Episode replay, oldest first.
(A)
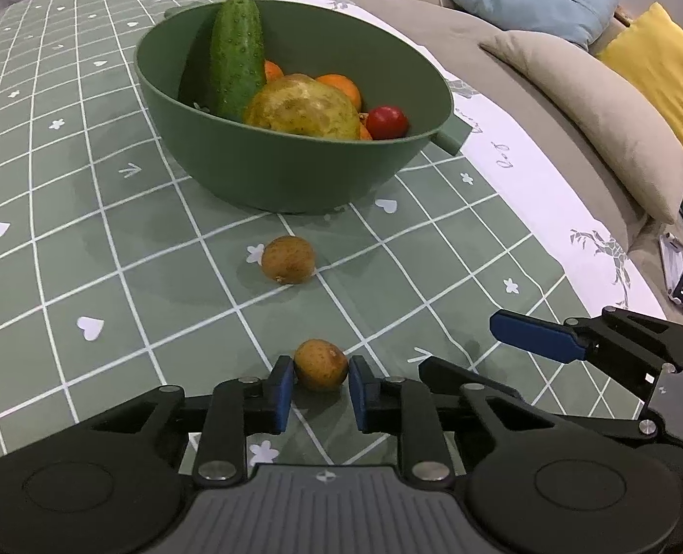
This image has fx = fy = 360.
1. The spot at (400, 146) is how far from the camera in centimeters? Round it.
Roughly 16 centimeters.
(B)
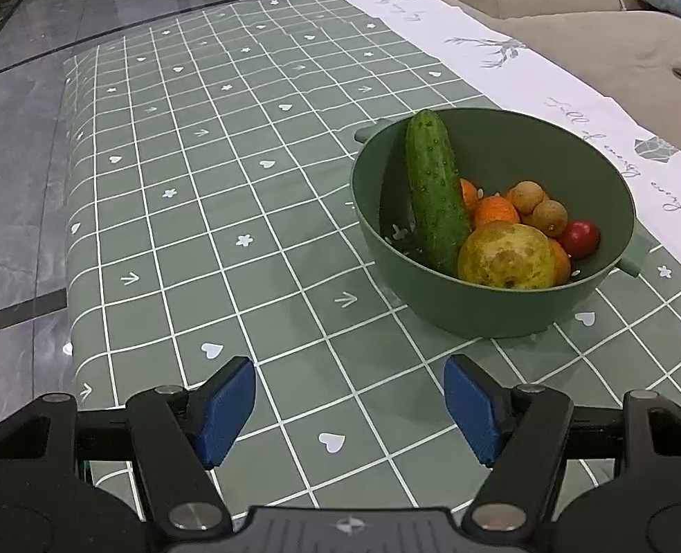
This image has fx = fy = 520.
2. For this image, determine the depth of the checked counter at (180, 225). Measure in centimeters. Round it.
Roughly 43 centimeters.
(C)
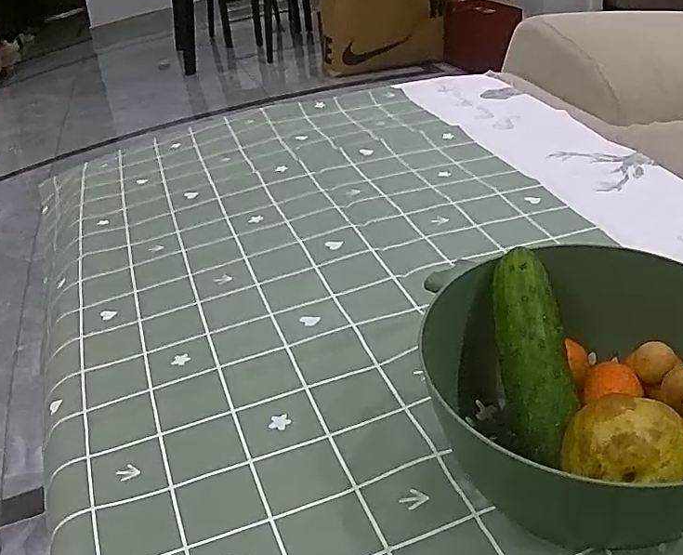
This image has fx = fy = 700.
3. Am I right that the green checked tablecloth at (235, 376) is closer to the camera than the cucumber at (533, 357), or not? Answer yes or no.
No.
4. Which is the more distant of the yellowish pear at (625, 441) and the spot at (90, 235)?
The spot at (90, 235).
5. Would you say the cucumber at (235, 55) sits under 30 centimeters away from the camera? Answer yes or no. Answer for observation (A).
Yes.
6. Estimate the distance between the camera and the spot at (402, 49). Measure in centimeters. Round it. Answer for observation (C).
Roughly 255 centimeters.
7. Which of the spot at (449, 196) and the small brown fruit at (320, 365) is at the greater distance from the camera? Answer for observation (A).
The spot at (449, 196).
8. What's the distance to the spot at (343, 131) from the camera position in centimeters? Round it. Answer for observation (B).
Roughly 52 centimeters.
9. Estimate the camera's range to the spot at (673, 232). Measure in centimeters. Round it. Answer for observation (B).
Roughly 39 centimeters.
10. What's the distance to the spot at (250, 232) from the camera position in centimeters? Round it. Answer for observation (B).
Roughly 42 centimeters.
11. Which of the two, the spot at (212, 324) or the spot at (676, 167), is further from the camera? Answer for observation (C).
The spot at (676, 167).
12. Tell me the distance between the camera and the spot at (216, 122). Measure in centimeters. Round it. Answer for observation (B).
Roughly 55 centimeters.
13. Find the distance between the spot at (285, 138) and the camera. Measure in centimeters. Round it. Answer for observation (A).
Roughly 13 centimeters.
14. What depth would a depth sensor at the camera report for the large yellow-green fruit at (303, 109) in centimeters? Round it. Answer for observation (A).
Roughly 15 centimeters.
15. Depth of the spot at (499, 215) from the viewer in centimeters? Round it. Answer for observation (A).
Roughly 28 centimeters.
